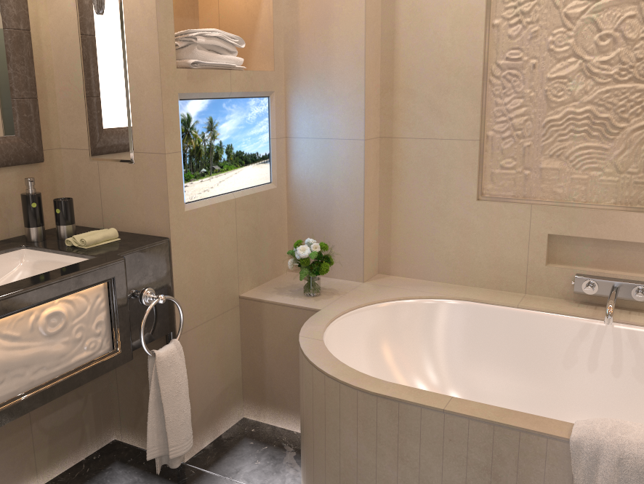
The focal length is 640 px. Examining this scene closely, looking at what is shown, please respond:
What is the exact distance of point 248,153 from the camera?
8.43 feet

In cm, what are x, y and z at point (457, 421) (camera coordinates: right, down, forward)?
(35, 46, 165)

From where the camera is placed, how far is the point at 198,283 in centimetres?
234

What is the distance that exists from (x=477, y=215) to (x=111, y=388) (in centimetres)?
159

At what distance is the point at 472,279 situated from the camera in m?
2.66

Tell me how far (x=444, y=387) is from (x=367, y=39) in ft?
4.54

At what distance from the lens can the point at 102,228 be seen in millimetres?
2330

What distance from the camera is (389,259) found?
282 centimetres

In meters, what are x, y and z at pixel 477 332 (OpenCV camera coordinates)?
(0.60, 0.35, 2.50)

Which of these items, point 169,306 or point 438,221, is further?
point 438,221

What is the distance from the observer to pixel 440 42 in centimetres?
252

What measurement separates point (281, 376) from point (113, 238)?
876 millimetres

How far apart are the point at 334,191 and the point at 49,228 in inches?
44.0

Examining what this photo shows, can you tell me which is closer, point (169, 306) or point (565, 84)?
point (169, 306)

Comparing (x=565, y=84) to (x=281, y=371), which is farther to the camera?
(x=281, y=371)

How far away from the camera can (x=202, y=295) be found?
237 cm

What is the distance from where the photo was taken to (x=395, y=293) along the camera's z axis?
8.49 ft

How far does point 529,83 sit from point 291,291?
1223 mm

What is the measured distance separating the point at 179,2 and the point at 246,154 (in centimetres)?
70

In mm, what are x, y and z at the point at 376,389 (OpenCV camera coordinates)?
(150, 405, 1772)

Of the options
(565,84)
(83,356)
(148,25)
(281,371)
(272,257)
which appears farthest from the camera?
(272,257)

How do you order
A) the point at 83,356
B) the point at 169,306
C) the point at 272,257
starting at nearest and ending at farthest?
the point at 83,356 → the point at 169,306 → the point at 272,257

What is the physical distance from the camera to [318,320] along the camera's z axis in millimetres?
2297
